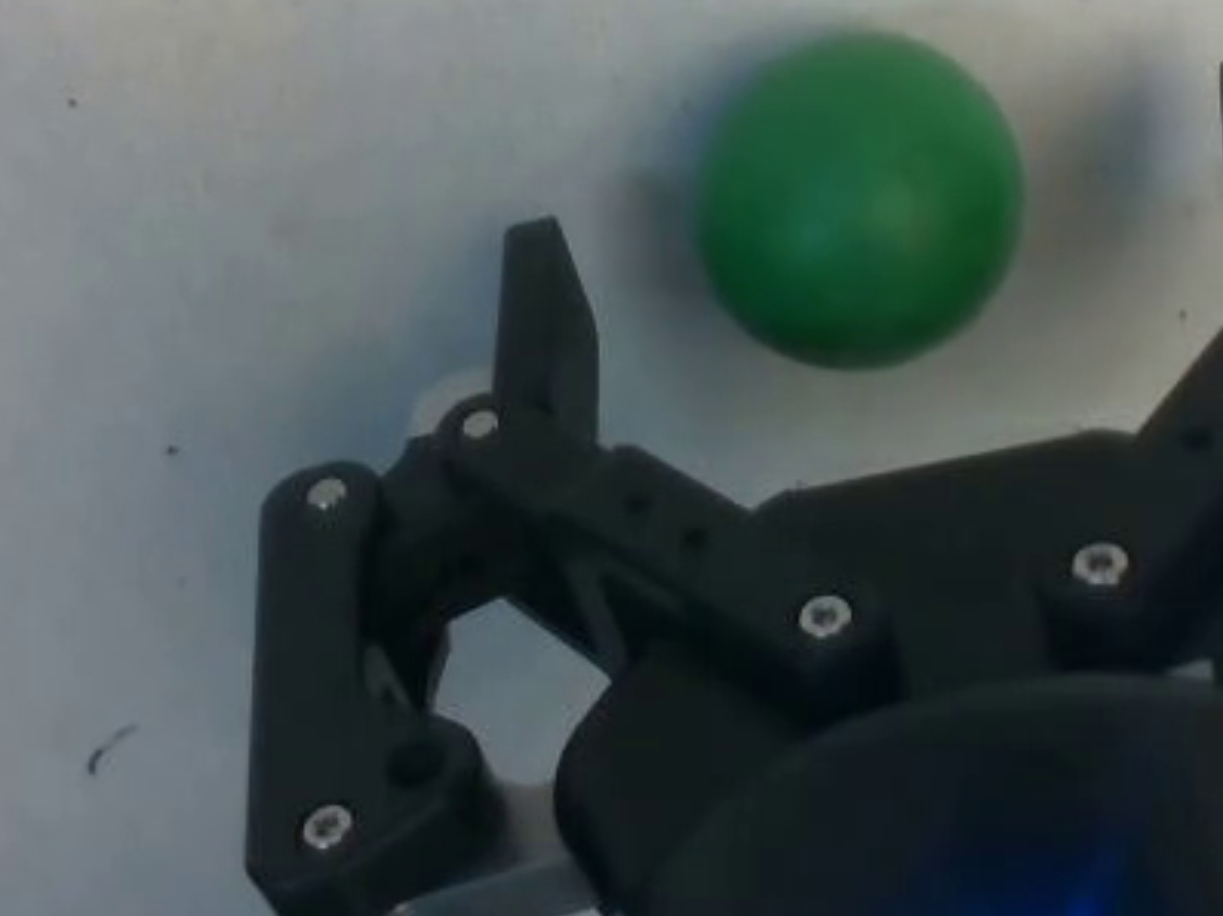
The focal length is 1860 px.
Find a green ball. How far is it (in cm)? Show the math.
Location: (861, 195)
Edge pixels: (857, 32), (857, 367)
Span in the image = 367 - 32 = 335 px
True span ≈ 4.1 cm
Depth = focal length · true span / span in the image = 1860 · 4.1 / 335 = 22.8 cm
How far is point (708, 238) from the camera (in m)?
0.235
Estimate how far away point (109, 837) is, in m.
0.341
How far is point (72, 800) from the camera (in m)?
0.334
